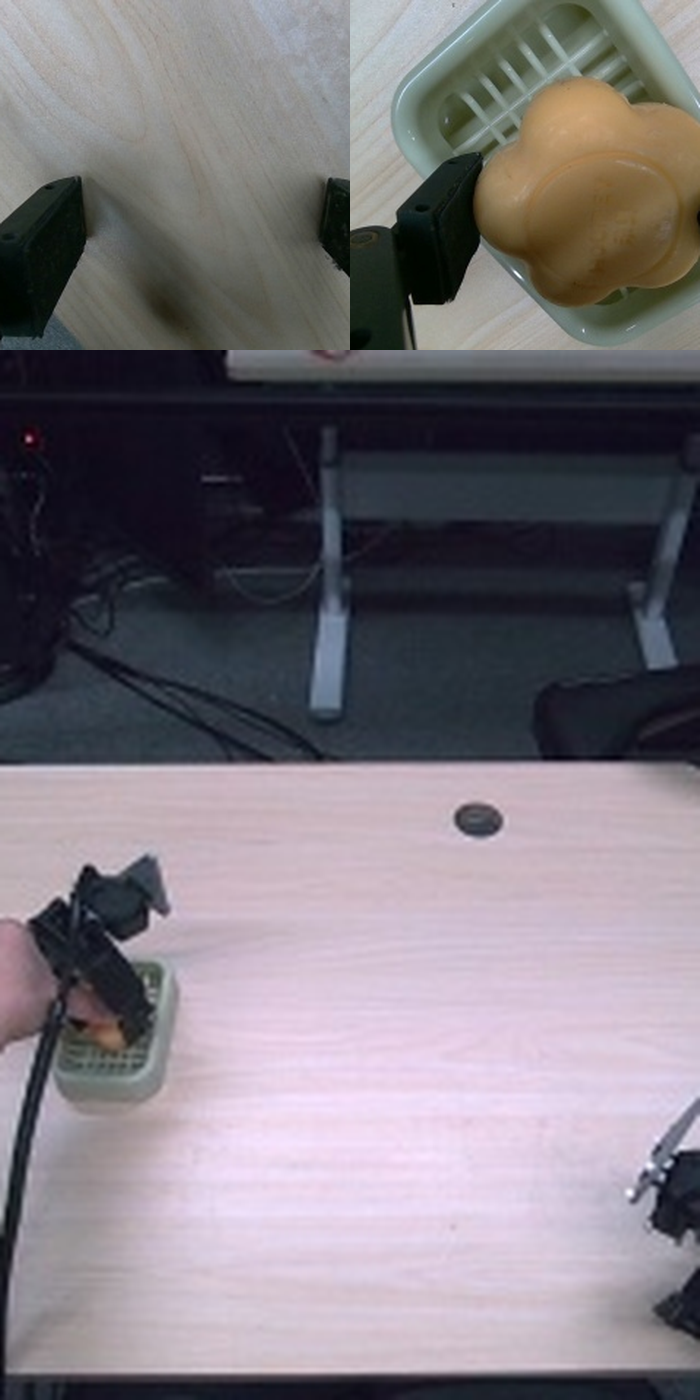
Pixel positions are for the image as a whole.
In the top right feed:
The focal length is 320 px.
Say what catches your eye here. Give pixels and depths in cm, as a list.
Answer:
- pale green soap dish (419, 94): 10.4 cm

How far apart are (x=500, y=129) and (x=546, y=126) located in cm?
4.9

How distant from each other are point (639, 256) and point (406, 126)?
0.262 feet

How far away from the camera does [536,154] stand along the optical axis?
2.94 inches

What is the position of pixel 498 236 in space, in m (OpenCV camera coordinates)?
(-0.006, 0.015, 0.080)

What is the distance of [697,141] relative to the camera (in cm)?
7.4

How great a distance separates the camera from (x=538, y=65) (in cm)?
11.3

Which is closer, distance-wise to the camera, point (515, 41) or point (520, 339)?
point (515, 41)

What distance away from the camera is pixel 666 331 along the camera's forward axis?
150mm

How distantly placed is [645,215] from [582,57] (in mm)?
67

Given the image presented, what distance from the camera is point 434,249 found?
2.85 inches

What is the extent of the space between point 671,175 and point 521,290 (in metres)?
0.11

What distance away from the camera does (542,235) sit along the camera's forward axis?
3.02 inches

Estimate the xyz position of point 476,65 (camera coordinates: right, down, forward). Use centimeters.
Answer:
(-1.6, -3.6, 10.8)

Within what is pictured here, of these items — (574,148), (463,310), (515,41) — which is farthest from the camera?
(463,310)

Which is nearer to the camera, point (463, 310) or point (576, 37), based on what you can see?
point (576, 37)

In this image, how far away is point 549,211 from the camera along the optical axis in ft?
0.24

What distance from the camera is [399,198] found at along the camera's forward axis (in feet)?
0.49
